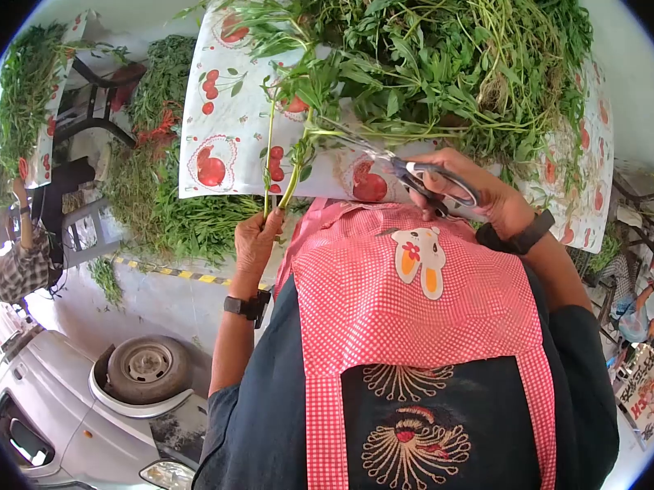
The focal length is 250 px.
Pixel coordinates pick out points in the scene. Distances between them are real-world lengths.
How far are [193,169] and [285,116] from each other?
0.204 m

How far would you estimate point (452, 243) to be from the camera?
0.247 metres

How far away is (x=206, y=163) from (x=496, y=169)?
57.8cm

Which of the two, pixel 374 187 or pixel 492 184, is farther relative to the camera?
pixel 374 187

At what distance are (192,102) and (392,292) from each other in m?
0.491

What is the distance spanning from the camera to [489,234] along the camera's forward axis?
0.967 feet

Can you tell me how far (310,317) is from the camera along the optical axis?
0.187 m

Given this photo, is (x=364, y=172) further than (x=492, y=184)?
Yes

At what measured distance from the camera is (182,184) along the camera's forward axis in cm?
44.1

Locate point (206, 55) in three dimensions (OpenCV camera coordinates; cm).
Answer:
(-23.7, -37.2, 34.5)

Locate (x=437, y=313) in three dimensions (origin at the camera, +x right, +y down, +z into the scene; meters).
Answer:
(0.090, 0.056, 0.186)

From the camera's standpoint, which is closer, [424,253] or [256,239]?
[424,253]

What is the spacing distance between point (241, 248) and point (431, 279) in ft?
0.937

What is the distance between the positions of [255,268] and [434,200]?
27.8cm

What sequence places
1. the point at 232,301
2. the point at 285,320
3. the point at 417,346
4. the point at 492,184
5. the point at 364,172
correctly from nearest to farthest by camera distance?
the point at 417,346, the point at 285,320, the point at 492,184, the point at 232,301, the point at 364,172

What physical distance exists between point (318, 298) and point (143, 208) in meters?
1.347

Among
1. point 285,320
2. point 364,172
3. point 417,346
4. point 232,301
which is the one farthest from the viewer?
point 364,172

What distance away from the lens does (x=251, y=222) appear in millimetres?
384

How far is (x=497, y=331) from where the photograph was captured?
0.503ft

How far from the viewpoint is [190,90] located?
37.8 cm

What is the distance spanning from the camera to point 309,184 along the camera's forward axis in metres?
0.432

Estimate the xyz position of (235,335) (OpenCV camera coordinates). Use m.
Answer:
(-0.133, 0.131, 0.332)

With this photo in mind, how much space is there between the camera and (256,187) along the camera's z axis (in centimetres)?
44.1
